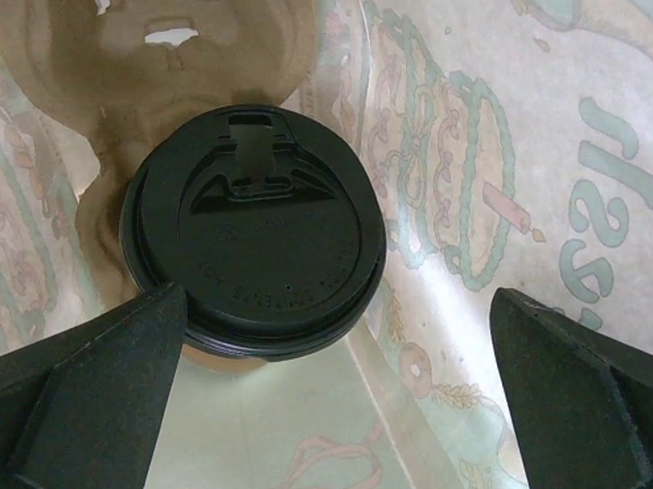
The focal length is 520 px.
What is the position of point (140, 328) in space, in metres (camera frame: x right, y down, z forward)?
(-0.041, 0.019, 0.118)

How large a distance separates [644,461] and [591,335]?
1.28 inches

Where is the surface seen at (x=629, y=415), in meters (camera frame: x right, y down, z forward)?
(0.045, 0.025, 0.076)

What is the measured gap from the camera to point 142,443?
120mm

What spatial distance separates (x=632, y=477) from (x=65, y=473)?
0.089 meters

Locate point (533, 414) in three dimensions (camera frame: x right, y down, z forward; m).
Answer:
(0.046, 0.038, 0.114)

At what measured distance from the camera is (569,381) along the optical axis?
0.096 meters

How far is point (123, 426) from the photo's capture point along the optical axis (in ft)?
0.359

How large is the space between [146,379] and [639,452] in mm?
99

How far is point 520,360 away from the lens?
123 millimetres

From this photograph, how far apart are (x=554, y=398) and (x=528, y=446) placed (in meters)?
0.021

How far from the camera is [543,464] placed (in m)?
0.109

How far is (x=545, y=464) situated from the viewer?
108 millimetres

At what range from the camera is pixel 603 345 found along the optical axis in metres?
0.095

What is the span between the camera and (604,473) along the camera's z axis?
0.273 feet

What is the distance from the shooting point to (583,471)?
0.091 metres

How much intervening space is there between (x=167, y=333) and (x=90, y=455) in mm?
43
